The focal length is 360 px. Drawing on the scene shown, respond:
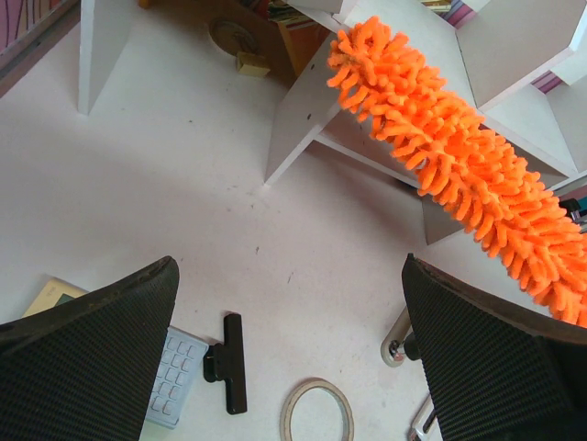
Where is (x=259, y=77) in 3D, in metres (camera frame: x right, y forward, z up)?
(-0.059, 0.608, 0.241)

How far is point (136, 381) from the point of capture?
10.9cm

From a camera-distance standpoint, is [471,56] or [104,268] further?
[471,56]

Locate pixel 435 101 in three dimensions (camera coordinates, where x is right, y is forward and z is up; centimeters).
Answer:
(11.4, 28.9, 9.6)

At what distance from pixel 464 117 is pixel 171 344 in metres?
0.34

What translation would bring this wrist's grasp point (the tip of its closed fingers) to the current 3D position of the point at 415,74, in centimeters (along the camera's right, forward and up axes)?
(9.9, 13.8, 13.4)

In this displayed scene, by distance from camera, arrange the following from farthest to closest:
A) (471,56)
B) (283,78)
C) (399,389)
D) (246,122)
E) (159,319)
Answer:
(283,78)
(246,122)
(399,389)
(471,56)
(159,319)

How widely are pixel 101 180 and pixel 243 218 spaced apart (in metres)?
0.17

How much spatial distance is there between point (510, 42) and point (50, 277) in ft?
1.69

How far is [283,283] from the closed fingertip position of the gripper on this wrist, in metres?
0.32

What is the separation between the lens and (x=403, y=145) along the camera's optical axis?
0.30 metres

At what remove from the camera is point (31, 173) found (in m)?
0.37

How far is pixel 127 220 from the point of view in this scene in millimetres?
398

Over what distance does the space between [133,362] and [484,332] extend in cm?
9.8

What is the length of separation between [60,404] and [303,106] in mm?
445

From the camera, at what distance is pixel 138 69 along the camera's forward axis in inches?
19.39

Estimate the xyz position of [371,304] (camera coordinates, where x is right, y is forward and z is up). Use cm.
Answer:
(11.2, 51.8, -12.1)

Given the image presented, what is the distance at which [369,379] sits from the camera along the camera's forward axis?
462mm

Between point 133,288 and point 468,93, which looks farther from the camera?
point 468,93

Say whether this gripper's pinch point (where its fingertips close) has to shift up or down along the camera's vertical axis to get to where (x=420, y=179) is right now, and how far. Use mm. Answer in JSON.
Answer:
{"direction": "up", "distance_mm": 53}

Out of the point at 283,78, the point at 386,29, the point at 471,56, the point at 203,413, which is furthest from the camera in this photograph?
the point at 283,78

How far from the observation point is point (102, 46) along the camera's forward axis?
0.39m

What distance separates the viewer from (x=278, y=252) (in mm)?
477

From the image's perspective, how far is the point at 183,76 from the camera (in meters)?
0.53

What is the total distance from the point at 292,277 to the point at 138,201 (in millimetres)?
209

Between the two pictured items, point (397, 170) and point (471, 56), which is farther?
point (397, 170)

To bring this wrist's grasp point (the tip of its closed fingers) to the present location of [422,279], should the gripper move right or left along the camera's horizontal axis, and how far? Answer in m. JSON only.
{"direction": "right", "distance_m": 0.047}
